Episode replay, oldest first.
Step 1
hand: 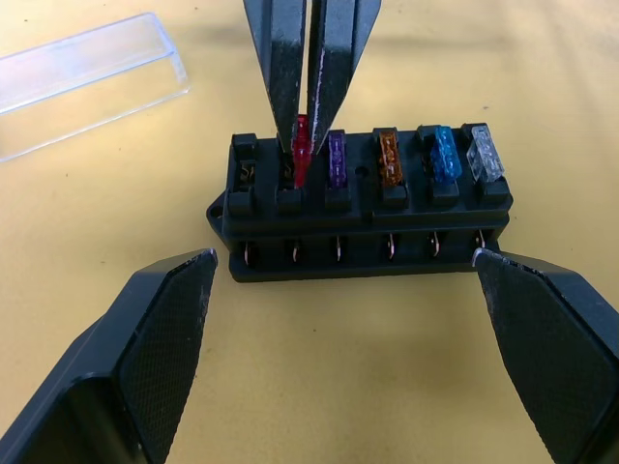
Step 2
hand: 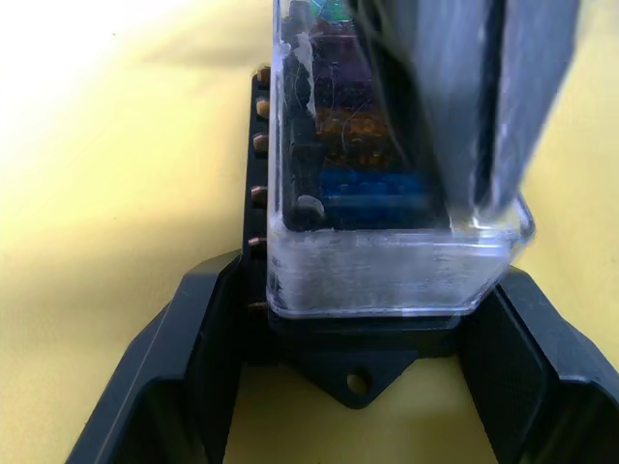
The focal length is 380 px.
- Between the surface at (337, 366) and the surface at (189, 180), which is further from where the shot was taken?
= surface at (189, 180)
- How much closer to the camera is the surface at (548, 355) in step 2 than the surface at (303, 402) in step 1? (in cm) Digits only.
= 5.6
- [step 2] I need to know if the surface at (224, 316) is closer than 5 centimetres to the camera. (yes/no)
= no
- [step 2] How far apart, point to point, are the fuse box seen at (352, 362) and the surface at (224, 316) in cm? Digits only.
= 2.9
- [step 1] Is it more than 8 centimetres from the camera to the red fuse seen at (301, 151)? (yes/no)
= yes
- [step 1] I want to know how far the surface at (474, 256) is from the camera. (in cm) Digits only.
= 10.3
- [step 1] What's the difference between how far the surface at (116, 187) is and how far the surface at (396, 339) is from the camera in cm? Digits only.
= 3.5
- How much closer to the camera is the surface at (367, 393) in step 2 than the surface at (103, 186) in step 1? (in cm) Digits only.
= 7.8
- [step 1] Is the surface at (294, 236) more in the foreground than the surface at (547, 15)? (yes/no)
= yes
